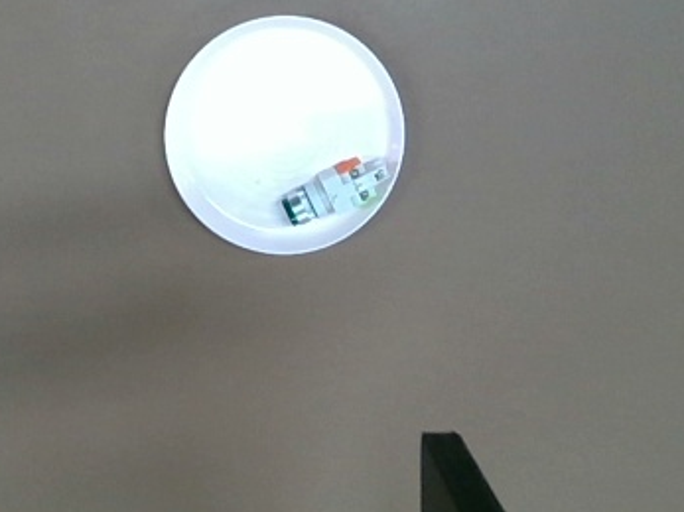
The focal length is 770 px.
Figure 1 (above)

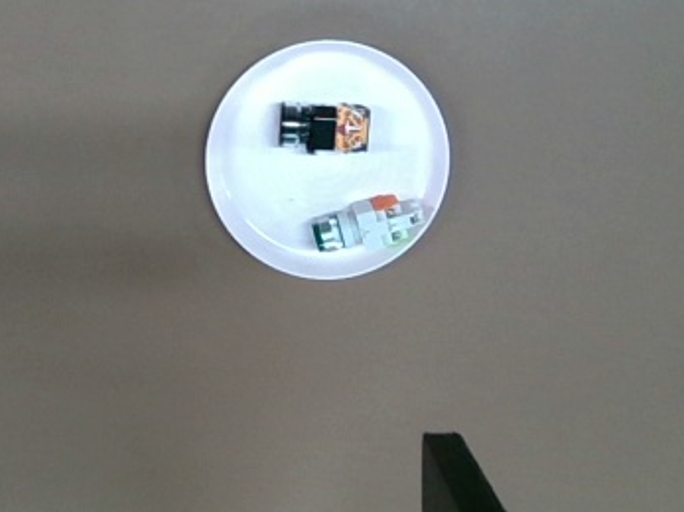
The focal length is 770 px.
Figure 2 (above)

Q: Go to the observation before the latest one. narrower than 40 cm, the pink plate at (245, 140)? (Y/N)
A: Y.
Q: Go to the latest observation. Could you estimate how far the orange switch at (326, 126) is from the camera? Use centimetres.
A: 56.5
